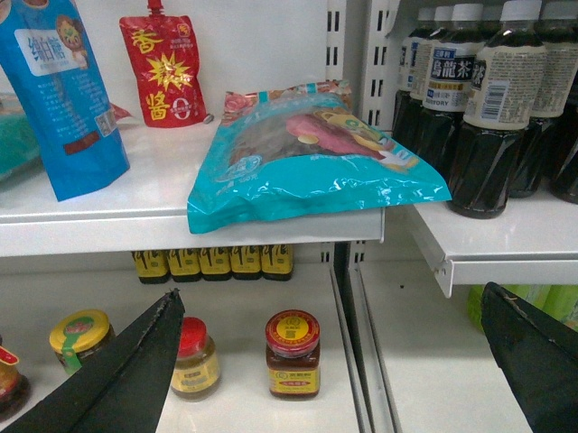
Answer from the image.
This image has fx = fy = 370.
For the tool tip to get to the teal snack packet at 47,58, move it 21.3 cm to the left, 3.7 cm up and 25.6 cm forward.
